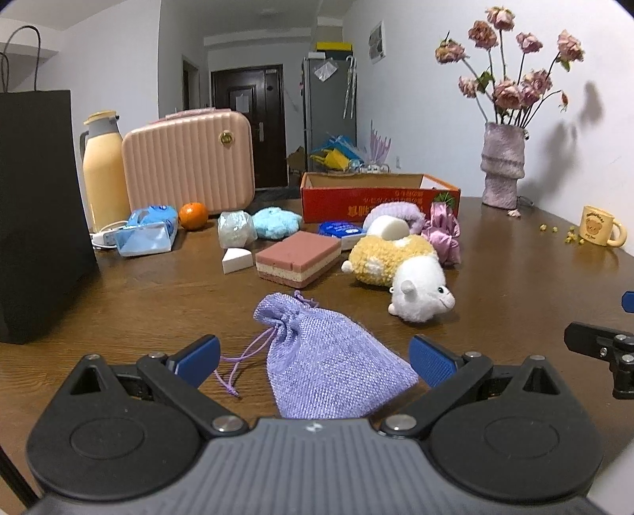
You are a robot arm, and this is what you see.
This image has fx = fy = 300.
Distance, the surface at (239,186) to the surface at (331,111)?
=> 272.6 centimeters
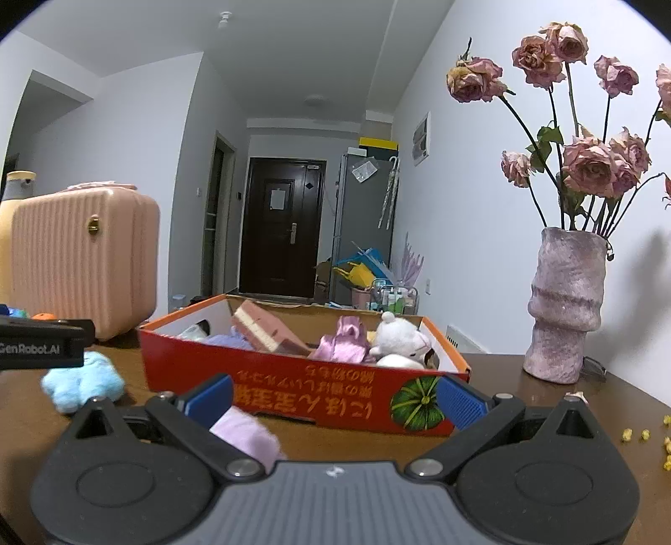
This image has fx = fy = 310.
Distance, the surface at (78,355) to the surface at (187,407)?
=> 8.1 centimeters
